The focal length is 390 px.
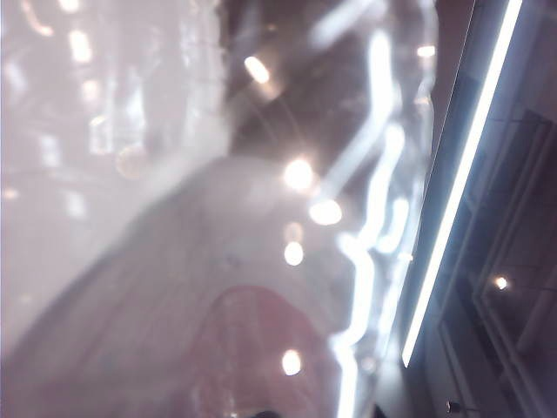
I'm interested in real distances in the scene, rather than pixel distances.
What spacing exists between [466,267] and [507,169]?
102.7 centimetres

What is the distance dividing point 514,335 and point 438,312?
763 mm

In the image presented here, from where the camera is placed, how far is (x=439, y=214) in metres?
3.680

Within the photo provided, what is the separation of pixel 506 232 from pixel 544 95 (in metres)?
1.136

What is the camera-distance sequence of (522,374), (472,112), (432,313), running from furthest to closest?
(432,313), (472,112), (522,374)

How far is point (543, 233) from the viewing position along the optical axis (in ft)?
9.889

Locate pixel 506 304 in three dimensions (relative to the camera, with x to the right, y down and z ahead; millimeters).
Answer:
(1906, 827, 3407)

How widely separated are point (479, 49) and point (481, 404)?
286.3 centimetres

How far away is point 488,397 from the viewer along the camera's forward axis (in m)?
3.159

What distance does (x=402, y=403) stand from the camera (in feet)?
12.307

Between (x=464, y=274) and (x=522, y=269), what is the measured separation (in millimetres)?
687

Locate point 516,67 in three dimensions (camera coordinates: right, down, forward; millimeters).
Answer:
(1846, -1111, 3148)

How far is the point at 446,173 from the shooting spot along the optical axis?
3.656m

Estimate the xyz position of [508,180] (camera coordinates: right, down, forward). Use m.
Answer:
(1.938, -0.233, 3.424)

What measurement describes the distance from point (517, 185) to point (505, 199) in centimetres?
26.0

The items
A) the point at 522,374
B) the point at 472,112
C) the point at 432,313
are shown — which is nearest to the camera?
the point at 522,374

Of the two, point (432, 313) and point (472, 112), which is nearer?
point (472, 112)

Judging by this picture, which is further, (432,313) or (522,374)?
(432,313)

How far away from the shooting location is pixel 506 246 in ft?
11.161

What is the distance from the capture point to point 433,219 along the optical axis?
146.10 inches

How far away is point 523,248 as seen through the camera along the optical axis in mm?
3221

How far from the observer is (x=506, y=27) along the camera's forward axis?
2.943 m

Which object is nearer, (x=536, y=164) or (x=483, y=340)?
(x=536, y=164)
